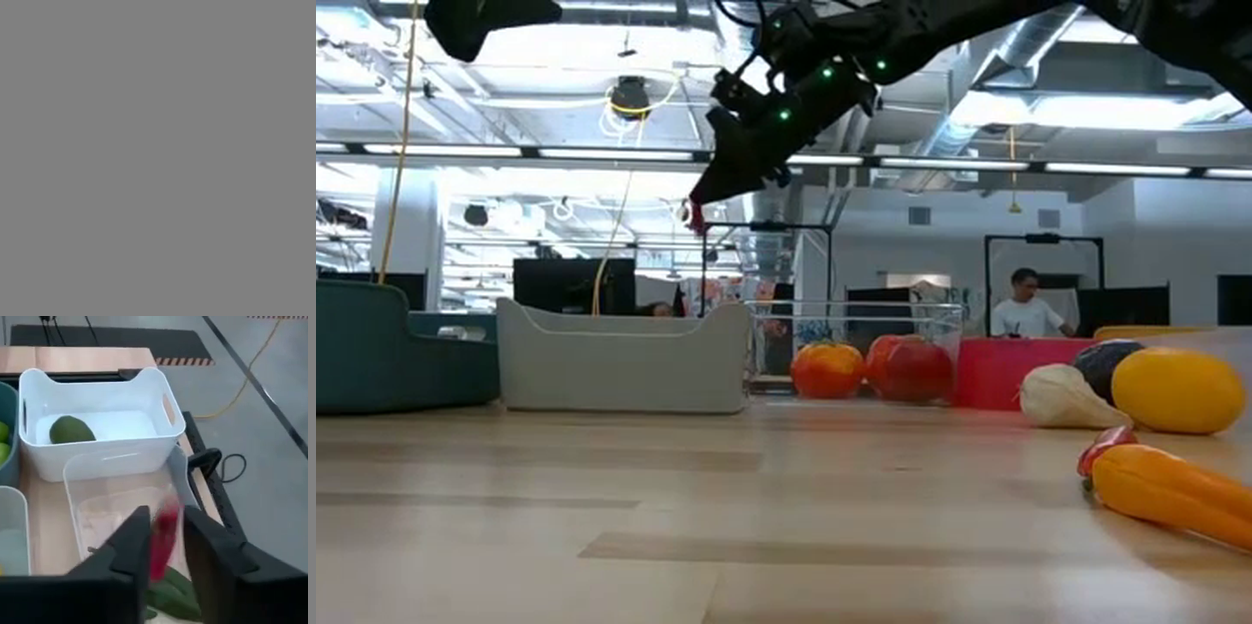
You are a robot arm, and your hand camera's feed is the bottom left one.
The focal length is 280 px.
(1) What direction, left or right, puts the gripper in line with the dark green fruit at pixel [73, 429]?
Solution: To grasp the dark green fruit at pixel [73, 429], the jaws have to slide left.
(2) Distance between end-effector fingertips and the white tub at pixel [103, 444]?
Solution: The distance from the fingertips to the white tub at pixel [103, 444] is 217 mm.
(3) how much further forward from fingertips to the dark green fruit at pixel [73, 429]
Solution: The remaining forward travel before the fingers are even with the dark green fruit at pixel [73, 429] is 256 mm.
